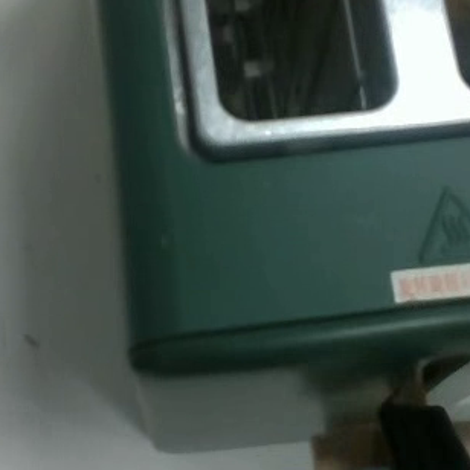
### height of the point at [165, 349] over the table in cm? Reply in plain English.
Its height is 15.9 cm.

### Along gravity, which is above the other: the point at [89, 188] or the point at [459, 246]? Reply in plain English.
It's the point at [459, 246].

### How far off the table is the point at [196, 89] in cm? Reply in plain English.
It's 16.3 cm up.

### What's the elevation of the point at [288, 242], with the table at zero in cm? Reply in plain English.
It's 16.3 cm up.

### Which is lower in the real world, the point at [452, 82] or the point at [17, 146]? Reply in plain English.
The point at [17, 146] is lower.

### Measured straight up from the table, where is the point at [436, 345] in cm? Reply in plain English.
It's 15.6 cm up.

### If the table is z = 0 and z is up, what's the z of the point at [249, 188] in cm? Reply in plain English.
It's 16.3 cm up.

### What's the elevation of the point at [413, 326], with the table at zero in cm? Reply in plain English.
Its height is 16.1 cm.

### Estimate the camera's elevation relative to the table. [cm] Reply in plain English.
It's 32.9 cm up.

